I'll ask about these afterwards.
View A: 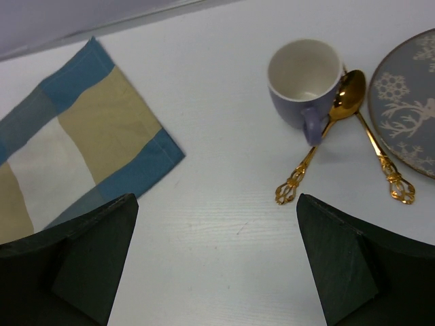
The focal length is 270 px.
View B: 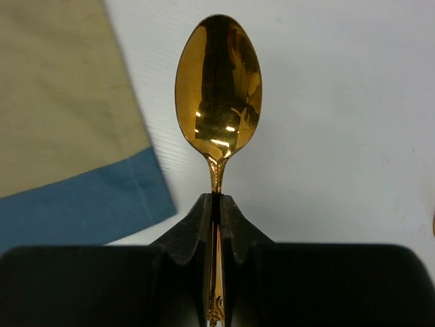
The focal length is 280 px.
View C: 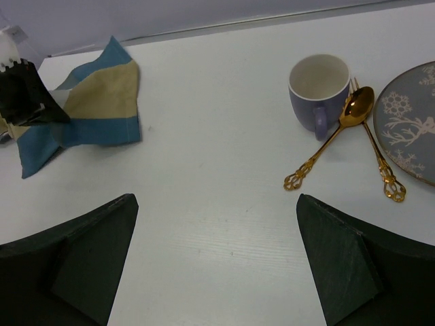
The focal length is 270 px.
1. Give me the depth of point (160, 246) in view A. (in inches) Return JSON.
{"value_in": 15.1}
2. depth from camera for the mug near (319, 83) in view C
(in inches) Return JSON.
{"value_in": 15.7}
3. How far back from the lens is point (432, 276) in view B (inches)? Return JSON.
{"value_in": 10.1}
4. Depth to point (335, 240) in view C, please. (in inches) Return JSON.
{"value_in": 3.9}
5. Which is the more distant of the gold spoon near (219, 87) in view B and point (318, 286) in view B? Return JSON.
{"value": "gold spoon near (219, 87) in view B"}
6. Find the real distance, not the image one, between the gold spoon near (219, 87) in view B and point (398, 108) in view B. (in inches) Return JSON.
{"value_in": 8.5}
